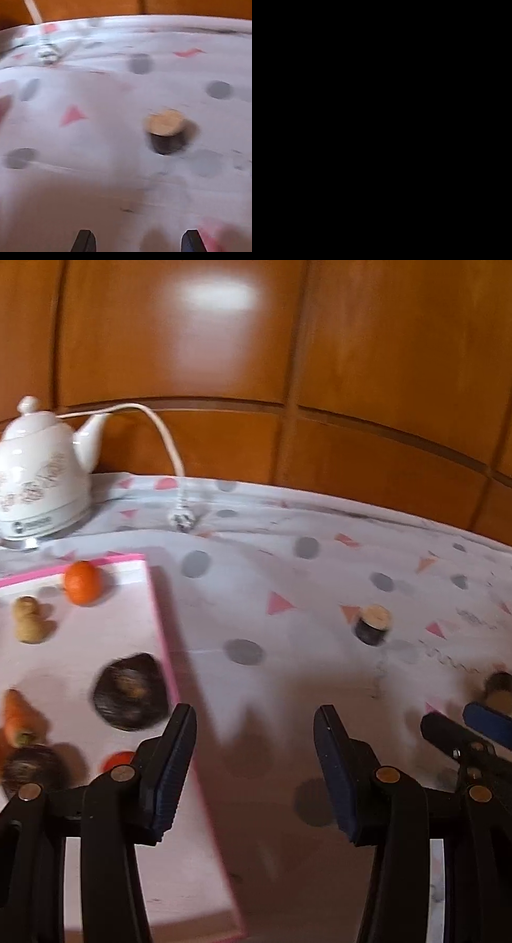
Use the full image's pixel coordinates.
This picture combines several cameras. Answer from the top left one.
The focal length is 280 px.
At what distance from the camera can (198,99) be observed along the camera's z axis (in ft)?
0.908

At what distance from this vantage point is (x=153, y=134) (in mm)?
210

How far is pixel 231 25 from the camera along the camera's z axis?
395 mm

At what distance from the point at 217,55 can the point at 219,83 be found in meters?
0.036

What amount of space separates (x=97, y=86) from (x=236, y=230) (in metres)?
0.215

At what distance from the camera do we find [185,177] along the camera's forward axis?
0.649ft

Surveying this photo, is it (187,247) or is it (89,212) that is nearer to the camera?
(187,247)

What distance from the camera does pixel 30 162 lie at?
8.90 inches

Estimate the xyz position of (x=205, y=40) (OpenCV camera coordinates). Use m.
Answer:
(0.116, -0.129, 0.381)

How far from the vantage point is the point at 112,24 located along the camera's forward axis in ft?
1.429

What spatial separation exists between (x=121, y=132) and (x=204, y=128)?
74mm

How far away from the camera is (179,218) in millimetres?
169

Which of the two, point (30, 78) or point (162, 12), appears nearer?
point (30, 78)

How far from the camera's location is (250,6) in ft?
1.263

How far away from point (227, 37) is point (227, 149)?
0.778 feet

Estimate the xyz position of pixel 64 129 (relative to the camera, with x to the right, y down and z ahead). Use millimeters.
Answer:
(-59, 2, 258)

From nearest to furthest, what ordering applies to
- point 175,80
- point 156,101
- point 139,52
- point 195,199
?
point 195,199 < point 156,101 < point 175,80 < point 139,52

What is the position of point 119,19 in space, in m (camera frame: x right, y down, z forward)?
(-0.011, -0.178, 0.433)

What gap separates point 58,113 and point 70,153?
6.5 cm

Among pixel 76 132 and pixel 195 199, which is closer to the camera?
pixel 195 199

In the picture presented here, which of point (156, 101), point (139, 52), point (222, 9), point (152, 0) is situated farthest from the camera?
point (152, 0)

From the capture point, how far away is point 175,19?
41.7 cm

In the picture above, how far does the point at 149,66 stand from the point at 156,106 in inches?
2.83
